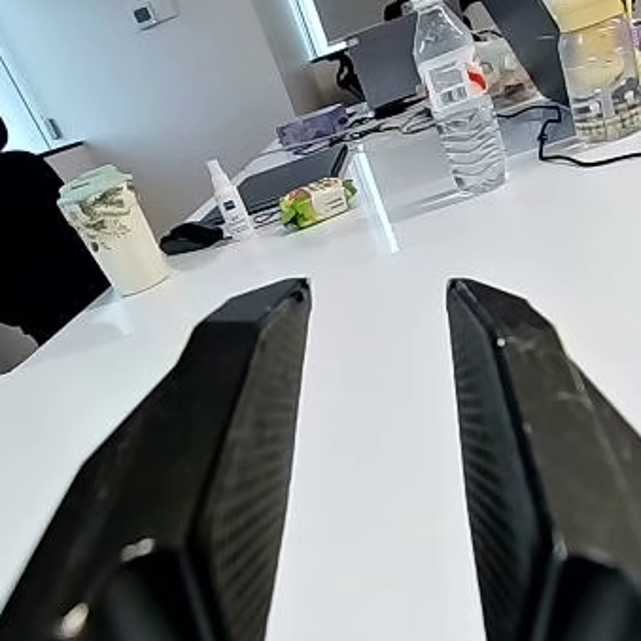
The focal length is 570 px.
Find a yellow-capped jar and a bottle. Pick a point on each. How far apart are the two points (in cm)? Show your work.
Yellow-capped jar: pixel (600, 59), depth ~ 61.1 cm
Bottle: pixel (460, 87), depth ~ 57.9 cm
Gap across the image ~ 15.8 cm
Depth gap = 61.1 - 57.9 = 3.2 cm
Total distance = sqrt(gap across the image**2 + depth gap**2) = sqrt(15.8**2 + 3.2**2) = 16.1 cm
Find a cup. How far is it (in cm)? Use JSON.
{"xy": [114, 227], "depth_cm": 67.3}
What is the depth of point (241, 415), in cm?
6.3
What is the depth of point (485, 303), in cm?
8.1
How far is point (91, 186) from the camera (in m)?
0.688
